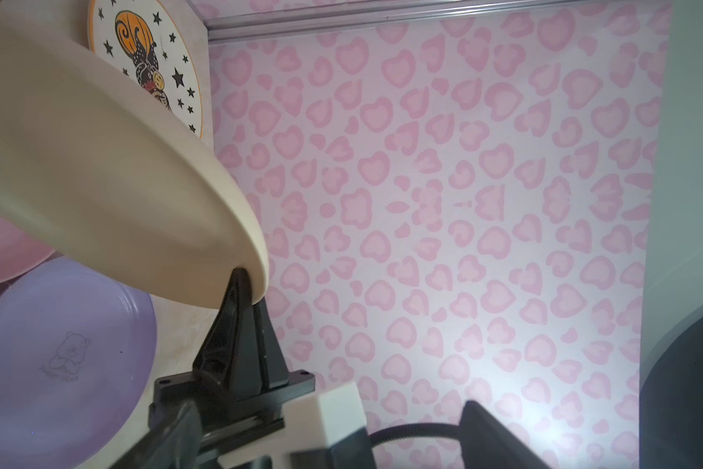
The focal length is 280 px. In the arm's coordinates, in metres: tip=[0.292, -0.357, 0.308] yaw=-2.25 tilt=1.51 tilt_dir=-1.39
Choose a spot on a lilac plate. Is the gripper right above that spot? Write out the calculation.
Lilac plate: at (55, 365)
Going straight down, the gripper lands: left of the image
Offset right in the image: about 0.177 m
Offset up in the image: about 0.023 m
Image right, in the arm's axes = (cos(yaw), sin(yaw)) = (cos(-2.25), sin(-2.25)) = (-0.628, -0.778)
Image up, in the arm's axes = (-sin(yaw), cos(yaw)) = (0.778, -0.628)
Move = offset right * image right + offset up * image up = 0.177 * (-0.628, -0.778) + 0.023 * (0.778, -0.628) = (-0.093, -0.152) m
Goal = tip + move = (0.292, -0.357) + (-0.093, -0.152) = (0.199, -0.509) m
Distance to move = sqrt((-0.093)^2 + (-0.152)^2) = 0.178 m
Lined up (within 0.02 m)? 0.178 >= 0.02, so no
